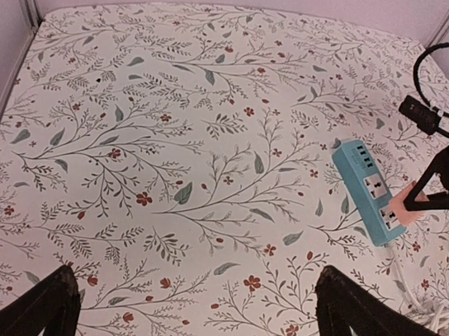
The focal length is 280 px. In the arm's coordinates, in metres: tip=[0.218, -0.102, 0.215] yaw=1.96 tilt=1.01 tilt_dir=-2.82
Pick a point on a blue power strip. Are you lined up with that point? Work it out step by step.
Blue power strip: at (357, 167)
Going straight down, the gripper lands at: (175, 297)
Error right in the image ≈ 0.250 m
Error up in the image ≈ 0.157 m
Image right, in the arm's axes = (cos(yaw), sin(yaw)) = (cos(1.96), sin(1.96)) = (-0.379, 0.925)
Image up, in the arm's axes = (-sin(yaw), cos(yaw)) = (-0.925, -0.379)
Move = error right × image right + error up × image up = 0.250 × (-0.379, 0.925) + 0.157 × (-0.925, -0.379) = (-0.240, 0.172) m
New position = tip + move = (0.218, -0.102) + (-0.240, 0.172) = (-0.022, 0.070) m
Distance to move = √((-0.240)² + 0.172²) = 0.295 m
Lined up (within 0.02 m)? 0.295 ≥ 0.02, so no
